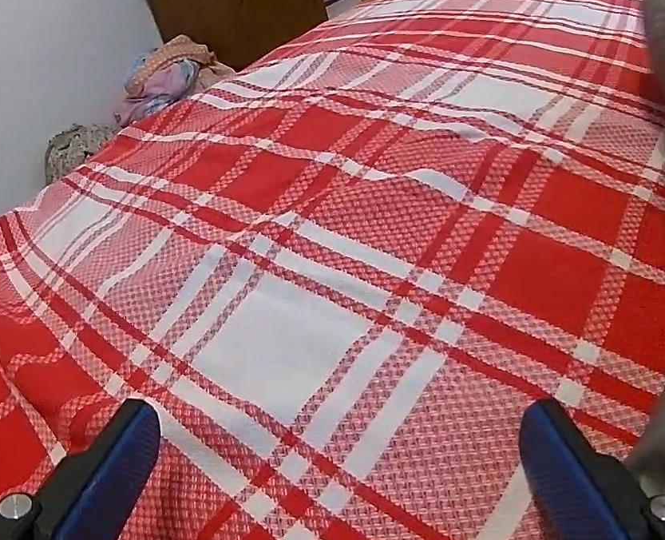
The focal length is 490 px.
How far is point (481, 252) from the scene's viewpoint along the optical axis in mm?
157

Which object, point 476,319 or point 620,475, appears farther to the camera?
point 476,319

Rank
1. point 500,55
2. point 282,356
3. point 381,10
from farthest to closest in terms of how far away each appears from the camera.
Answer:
point 381,10
point 500,55
point 282,356

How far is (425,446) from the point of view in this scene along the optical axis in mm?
115

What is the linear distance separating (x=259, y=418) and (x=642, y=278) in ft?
0.404

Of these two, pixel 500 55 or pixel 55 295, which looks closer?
pixel 55 295

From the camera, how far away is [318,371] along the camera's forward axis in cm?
13.9

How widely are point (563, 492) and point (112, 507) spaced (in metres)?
0.089

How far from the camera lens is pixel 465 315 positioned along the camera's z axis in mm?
141

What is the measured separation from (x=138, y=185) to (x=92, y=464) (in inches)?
7.43

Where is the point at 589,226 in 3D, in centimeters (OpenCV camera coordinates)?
(8.9, -1.5, 15.3)

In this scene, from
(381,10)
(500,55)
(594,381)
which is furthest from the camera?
(381,10)

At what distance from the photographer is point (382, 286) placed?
15.6 centimetres

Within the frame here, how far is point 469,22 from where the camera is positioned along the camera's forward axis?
319 mm

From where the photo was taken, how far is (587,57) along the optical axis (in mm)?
247

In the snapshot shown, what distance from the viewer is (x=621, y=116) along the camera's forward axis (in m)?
0.197

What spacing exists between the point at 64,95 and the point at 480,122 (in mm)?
1778

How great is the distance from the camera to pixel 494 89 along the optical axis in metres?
0.236

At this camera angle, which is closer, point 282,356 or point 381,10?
point 282,356

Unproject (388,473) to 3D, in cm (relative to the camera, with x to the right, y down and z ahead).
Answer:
(1.4, 5.0, 11.3)

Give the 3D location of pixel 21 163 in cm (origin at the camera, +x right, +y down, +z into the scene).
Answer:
(-112.7, -38.1, 150.0)
